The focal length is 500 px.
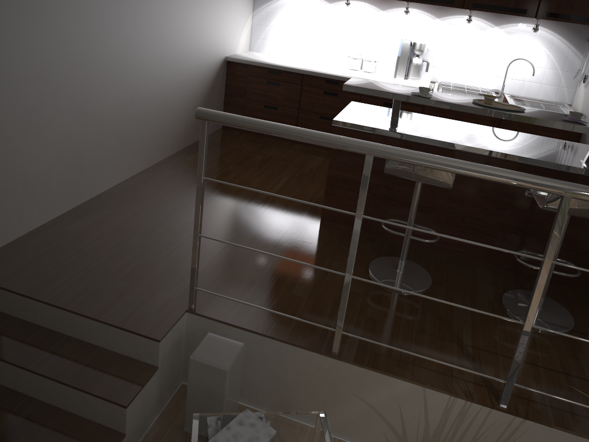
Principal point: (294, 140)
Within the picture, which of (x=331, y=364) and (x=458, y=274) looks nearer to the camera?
(x=331, y=364)

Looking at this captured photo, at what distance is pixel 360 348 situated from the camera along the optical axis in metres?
2.43

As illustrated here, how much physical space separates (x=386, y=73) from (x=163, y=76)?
2.48 m

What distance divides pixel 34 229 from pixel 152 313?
1.12m

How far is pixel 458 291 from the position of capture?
3014mm

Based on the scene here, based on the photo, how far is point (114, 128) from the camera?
3693 millimetres

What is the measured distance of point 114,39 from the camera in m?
3.49

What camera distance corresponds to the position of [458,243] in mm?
3366

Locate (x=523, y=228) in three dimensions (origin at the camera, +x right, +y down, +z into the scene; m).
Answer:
(1.46, 0.56, 3.22)

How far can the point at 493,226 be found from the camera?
3.27 metres

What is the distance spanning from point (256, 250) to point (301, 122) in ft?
9.88

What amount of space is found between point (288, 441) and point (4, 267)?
177 cm

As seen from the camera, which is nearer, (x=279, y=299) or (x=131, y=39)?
(x=279, y=299)

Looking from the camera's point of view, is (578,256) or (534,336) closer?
(534,336)

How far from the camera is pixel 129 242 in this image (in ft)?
10.2

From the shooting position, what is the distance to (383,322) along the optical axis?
2.64m

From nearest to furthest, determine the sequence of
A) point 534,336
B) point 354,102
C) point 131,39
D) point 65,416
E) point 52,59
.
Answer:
point 65,416 < point 534,336 < point 52,59 < point 131,39 < point 354,102

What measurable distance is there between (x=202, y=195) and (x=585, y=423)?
1940mm

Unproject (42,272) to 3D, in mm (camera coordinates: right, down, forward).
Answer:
(-1348, 707, 2698)

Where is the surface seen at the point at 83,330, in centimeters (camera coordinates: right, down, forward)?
(-103, 92, 245)

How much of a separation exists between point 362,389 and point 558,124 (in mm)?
1782

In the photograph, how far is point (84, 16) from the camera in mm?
3156

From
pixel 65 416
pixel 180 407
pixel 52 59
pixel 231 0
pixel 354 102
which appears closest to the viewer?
pixel 65 416
